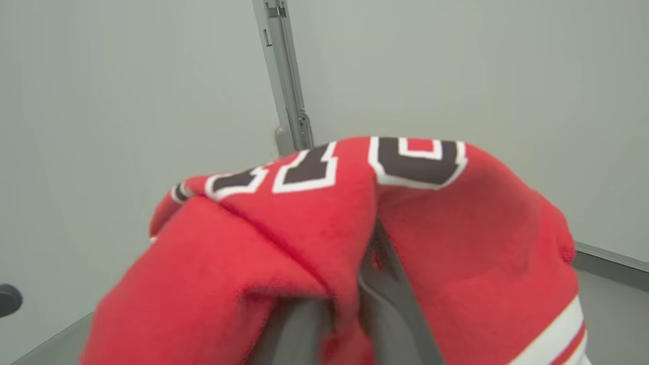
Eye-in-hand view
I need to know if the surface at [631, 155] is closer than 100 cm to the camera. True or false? True
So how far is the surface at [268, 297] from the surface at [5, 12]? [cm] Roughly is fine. Approx. 69 cm
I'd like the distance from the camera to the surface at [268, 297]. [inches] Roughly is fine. Approx. 3 in
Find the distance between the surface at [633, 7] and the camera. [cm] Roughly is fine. Approx. 52 cm
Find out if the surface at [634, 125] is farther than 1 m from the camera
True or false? False
